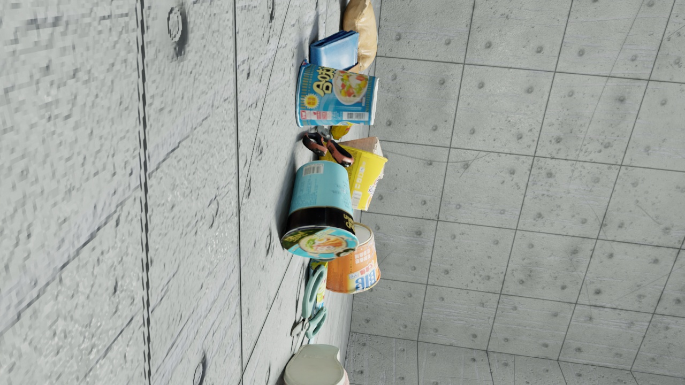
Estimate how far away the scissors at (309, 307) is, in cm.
94.3
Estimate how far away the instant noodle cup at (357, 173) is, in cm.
95.5
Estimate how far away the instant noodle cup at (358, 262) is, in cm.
111.5
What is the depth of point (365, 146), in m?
1.072
